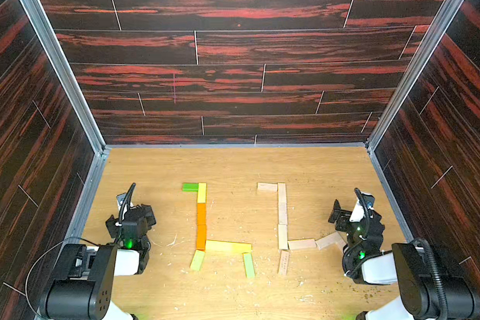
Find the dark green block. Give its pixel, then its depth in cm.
(187, 187), 108.3 cm
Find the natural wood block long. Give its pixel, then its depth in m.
(282, 220), 0.978 m
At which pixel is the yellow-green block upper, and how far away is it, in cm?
(202, 189), 105.4 cm
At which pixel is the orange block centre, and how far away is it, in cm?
(201, 230), 96.2 cm
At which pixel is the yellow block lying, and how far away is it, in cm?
(211, 247), 92.4 cm
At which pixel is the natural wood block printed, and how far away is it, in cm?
(260, 186), 107.0 cm
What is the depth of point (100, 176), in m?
1.125
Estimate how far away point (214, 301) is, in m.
0.840
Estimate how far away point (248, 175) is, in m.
1.122
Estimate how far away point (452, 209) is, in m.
0.813
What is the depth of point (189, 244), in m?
0.942
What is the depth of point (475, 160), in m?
0.740
